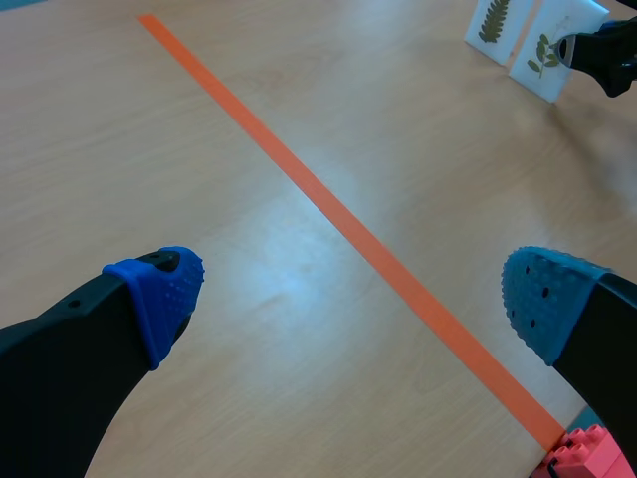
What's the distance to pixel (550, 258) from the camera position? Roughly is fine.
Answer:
~0.09 m
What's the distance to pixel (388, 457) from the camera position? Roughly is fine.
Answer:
~0.23 m
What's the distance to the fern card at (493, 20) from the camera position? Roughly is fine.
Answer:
~0.42 m
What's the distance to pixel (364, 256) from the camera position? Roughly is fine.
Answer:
~0.30 m
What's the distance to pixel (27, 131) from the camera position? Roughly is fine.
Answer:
~0.34 m
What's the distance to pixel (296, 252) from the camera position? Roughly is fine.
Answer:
~0.30 m
